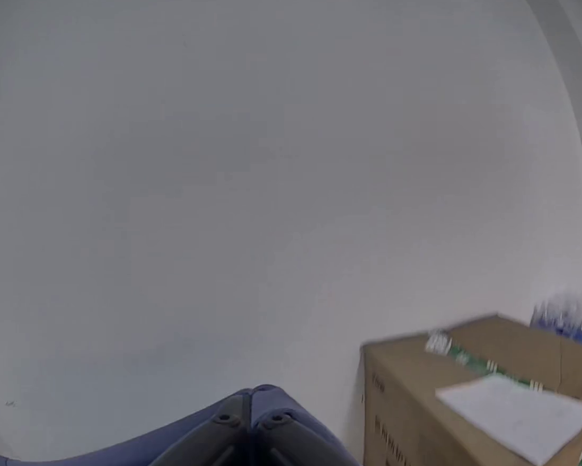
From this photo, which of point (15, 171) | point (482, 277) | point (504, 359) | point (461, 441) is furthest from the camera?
point (482, 277)

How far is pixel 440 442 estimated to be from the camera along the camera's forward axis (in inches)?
16.51

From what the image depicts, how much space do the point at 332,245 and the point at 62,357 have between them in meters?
0.892

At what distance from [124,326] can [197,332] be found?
8.58 inches

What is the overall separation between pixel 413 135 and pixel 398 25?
0.424 meters

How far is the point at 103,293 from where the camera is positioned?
2.370 feet

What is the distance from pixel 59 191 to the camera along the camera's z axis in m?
0.707

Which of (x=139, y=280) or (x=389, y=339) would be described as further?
(x=389, y=339)

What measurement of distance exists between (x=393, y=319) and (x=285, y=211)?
454mm

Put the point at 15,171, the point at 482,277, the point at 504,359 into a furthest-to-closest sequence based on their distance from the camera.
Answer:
the point at 482,277, the point at 15,171, the point at 504,359

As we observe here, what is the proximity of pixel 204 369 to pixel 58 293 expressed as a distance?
504mm

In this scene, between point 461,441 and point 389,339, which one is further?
point 389,339

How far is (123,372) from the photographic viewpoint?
2.363ft

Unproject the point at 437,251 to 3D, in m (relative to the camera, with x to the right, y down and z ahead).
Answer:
(0.460, 0.046, 0.880)

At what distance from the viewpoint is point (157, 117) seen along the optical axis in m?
0.759

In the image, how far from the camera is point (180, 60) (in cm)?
76.9

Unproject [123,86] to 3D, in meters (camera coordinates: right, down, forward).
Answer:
(-0.476, -0.456, 0.742)

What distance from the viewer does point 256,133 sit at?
2.630 feet

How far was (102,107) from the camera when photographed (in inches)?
28.82

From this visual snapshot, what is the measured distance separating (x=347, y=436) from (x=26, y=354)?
111.3 cm

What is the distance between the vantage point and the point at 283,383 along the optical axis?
799 mm

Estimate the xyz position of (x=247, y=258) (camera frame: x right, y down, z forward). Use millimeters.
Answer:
(-116, 67, 792)
